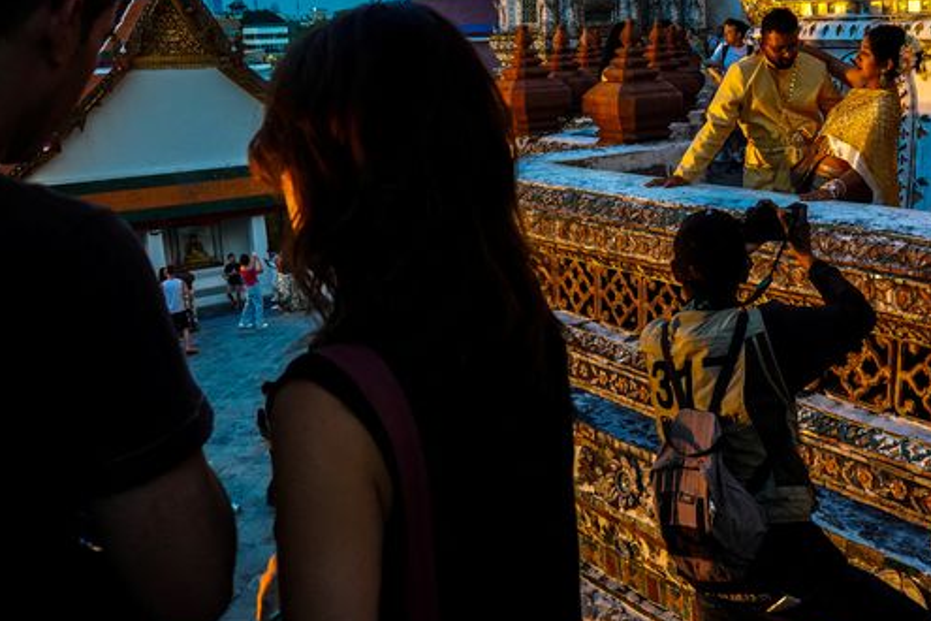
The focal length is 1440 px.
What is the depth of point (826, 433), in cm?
340.0
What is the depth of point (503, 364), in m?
1.788
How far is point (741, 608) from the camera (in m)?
2.863
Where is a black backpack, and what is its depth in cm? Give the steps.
Location: (706, 488)
Edges: (666, 320), (710, 586)
Size in pixels = √((710 - 666)² + (586 - 320)²) = 270 px
True size ≈ 50.6 cm
Depth = focal length · true size / size in pixels = 1440 · 50.6 / 270 = 269.9 cm
